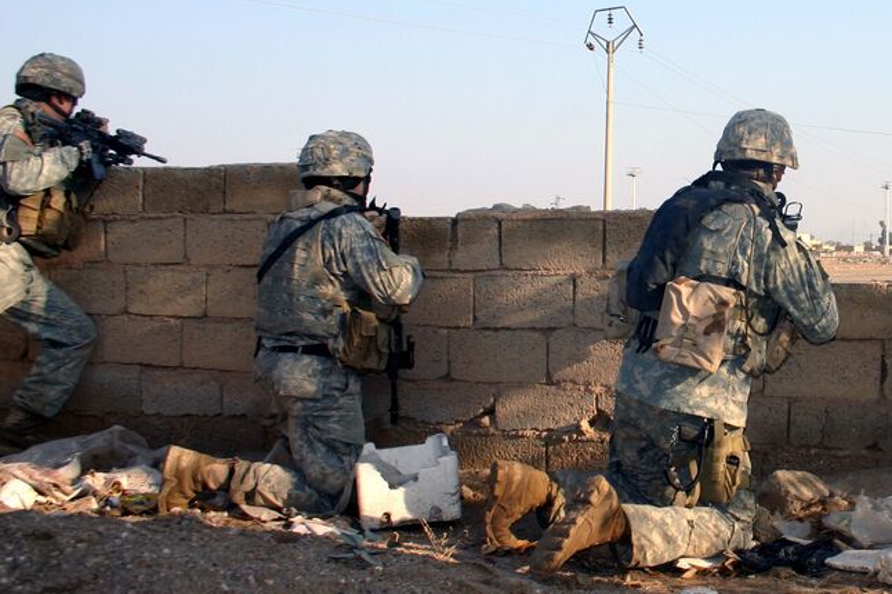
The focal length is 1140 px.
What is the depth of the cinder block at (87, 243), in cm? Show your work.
Endpoints: (100, 219), (53, 267)
Physical span ≈ 35.5 cm
Apparent span = √((100 − 53)² + (267 − 219)²) = 67 px
Depth = focal length × physical span / apparent span = 1140 × 35.5 / 67 = 604.0 cm
